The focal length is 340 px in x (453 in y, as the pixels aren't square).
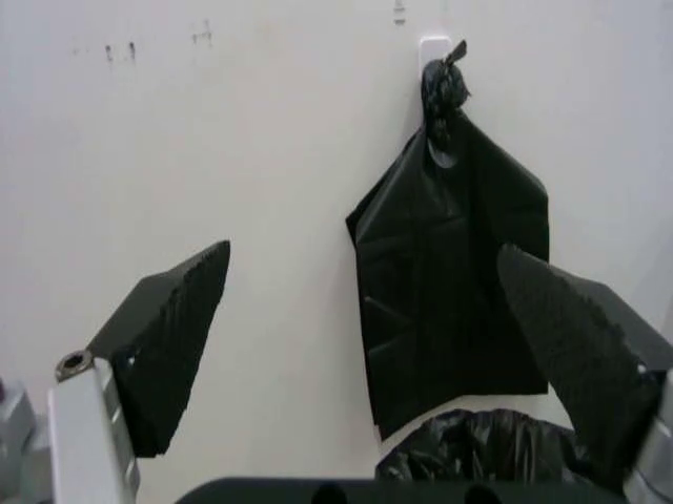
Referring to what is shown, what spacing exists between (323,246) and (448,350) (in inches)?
9.47

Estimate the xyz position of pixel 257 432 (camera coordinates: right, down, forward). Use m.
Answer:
(-0.128, 0.222, 0.565)

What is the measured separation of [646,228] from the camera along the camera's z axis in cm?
59.9

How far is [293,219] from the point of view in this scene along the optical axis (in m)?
0.524

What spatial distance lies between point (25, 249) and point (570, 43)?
2.803 feet

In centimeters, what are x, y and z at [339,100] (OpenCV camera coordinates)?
(0.7, -17.2, 50.8)

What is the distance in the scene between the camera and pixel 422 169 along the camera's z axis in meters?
0.506

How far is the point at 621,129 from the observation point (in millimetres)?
568

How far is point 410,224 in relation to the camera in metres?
0.511

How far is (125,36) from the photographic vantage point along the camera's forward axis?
46.1 centimetres

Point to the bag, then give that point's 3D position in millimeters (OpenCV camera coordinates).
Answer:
(484, 446), at (188, 181, 426)

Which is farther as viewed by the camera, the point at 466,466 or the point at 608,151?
the point at 608,151

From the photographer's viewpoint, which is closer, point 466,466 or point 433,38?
point 466,466

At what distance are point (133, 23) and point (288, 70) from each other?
21.4cm

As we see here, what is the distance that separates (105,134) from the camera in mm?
475

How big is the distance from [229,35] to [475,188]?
398mm

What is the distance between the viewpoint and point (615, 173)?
0.577 metres
